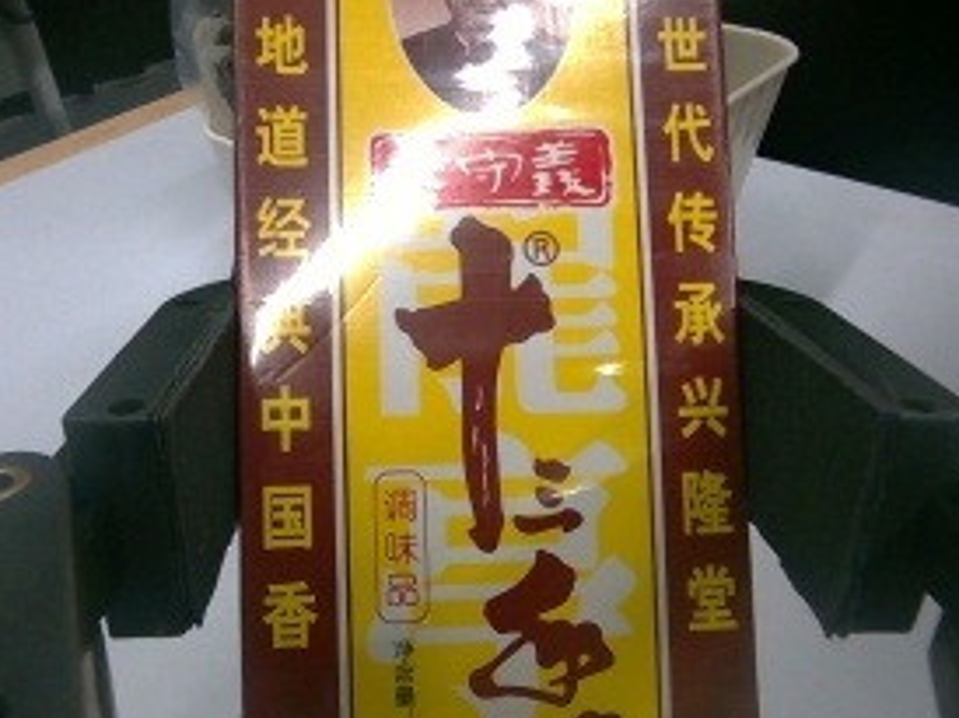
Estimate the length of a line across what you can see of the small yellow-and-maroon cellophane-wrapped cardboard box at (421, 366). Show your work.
True size ≈ 5.3 cm
Edges: (243, 373), (736, 356)
Size in pixels = √((736 − 243)² + (373 − 356)²) = 493 px
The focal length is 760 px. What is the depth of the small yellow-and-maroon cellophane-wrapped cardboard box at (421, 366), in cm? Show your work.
Depth = focal length × true size ÷ size in pixels = 760 × 5.3 ÷ 493 = 8.2 cm
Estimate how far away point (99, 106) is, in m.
2.17
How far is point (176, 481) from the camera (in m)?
0.07
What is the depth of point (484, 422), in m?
0.08
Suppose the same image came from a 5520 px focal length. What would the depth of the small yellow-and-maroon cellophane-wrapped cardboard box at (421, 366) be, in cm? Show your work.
Depth = focal length × true size ÷ size in pixels = 5520 × 5.3 ÷ 493 = 59.3 cm
